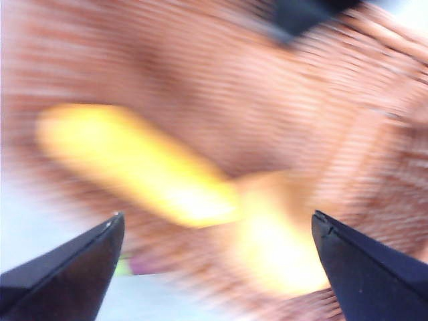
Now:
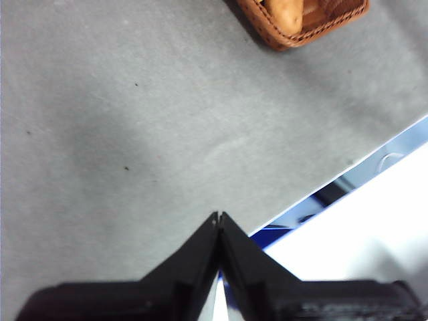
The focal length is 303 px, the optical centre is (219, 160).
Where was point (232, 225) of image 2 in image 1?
on the gripper
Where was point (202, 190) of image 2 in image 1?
out of view
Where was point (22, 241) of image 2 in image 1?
out of view
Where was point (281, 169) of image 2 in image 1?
out of view
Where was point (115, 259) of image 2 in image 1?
out of view
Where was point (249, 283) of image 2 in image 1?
on the gripper
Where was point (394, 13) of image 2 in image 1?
out of view
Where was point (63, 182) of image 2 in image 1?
out of view
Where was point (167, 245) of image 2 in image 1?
out of view
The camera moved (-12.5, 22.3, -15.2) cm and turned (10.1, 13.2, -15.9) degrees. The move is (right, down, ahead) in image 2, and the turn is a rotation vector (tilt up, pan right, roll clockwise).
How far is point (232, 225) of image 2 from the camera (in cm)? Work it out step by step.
Match in image 1: it moves with the camera, so can't triangulate
Estimated depth ≈ 11.5 cm
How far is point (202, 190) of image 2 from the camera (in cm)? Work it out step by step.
Match in image 1: out of view, so can't triangulate
Estimated depth ≈ 39.0 cm
